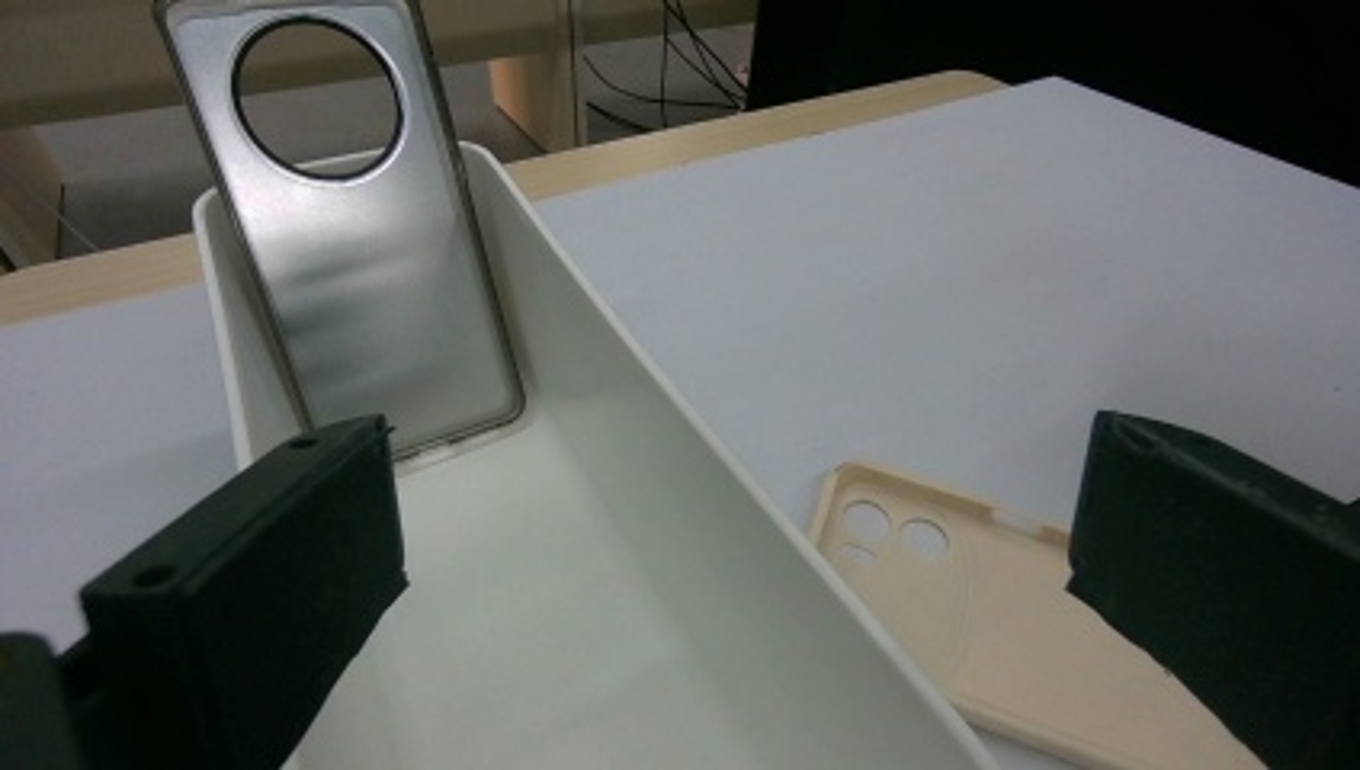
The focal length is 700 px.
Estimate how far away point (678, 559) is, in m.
0.20
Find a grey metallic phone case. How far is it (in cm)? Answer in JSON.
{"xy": [360, 239], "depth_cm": 24.8}
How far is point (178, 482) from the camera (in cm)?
25.9
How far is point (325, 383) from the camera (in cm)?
25.0
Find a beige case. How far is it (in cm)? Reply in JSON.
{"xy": [951, 569], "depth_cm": 24.4}
